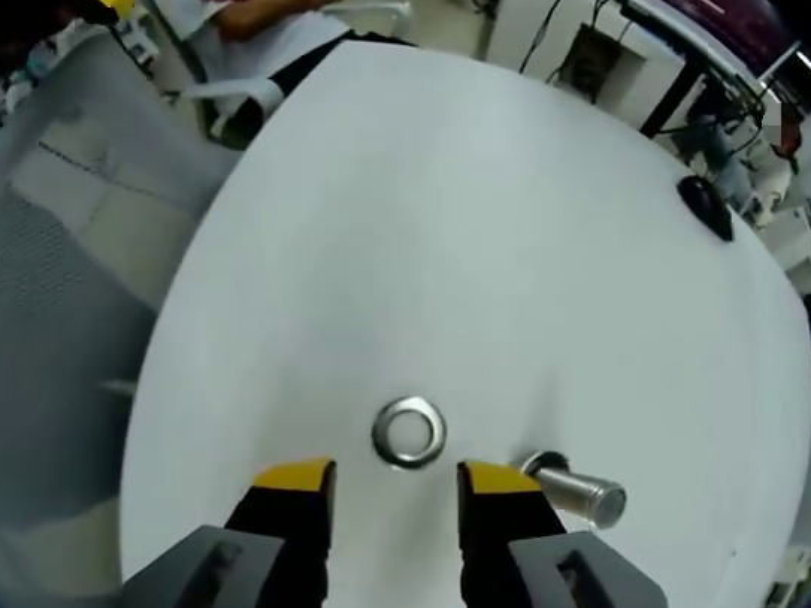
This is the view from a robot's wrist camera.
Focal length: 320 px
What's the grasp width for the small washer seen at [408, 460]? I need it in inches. Approximately 1.4 inches.
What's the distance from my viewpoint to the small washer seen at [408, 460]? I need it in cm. It's about 14.4 centimeters away.
